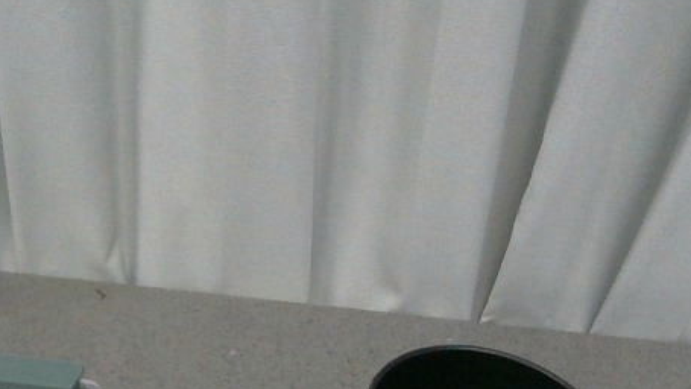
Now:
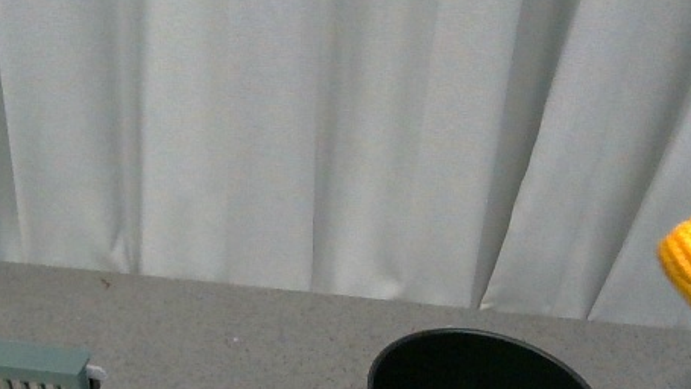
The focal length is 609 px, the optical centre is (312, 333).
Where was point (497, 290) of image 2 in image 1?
[498, 303]
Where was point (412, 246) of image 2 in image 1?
[412, 259]
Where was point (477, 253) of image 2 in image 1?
[478, 265]
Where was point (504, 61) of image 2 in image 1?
[507, 73]
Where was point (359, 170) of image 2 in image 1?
[358, 182]
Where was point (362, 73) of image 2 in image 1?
[362, 84]
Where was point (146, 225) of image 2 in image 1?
[142, 235]
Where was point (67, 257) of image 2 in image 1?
[62, 267]
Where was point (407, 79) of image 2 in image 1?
[408, 90]
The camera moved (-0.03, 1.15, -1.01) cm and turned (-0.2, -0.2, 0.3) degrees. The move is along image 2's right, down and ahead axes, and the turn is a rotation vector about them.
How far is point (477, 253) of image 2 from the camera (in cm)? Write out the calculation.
Same point in image 1: (478, 265)
Lens distortion: small
With the camera's turn undone = (478, 265) rotated by (0.2, 0.2, -0.3) degrees = (480, 262)
Shift in y = 262 − 253 = 9 px, too small to triangulate
Depth ≈ 67.0 cm
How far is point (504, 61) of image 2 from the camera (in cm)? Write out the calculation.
Same point in image 1: (507, 73)
Lens distortion: small
With the camera's turn undone = (507, 73) rotated by (0.2, 0.2, -0.3) degrees = (508, 69)
Shift in y = 69 − 61 = 8 px, too small to triangulate
Depth ≈ 54.9 cm
